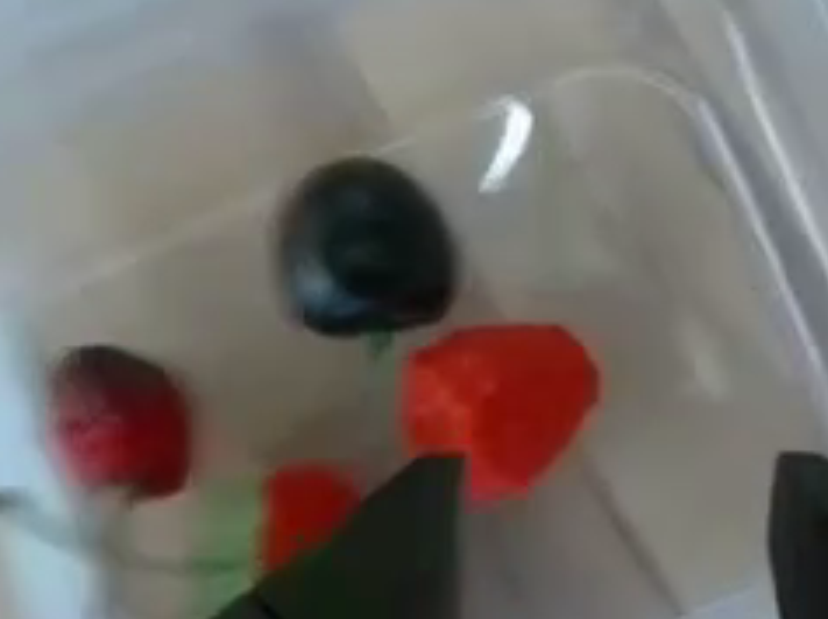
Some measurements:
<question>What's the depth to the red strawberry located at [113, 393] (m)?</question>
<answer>Somewhere near 0.160 meters.</answer>
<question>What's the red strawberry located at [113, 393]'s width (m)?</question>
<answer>I'd estimate 0.019 meters.</answer>
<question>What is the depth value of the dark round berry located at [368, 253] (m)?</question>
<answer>The depth is 0.154 meters.</answer>
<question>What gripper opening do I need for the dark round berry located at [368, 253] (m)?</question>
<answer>0.024 meters, roughly.</answer>
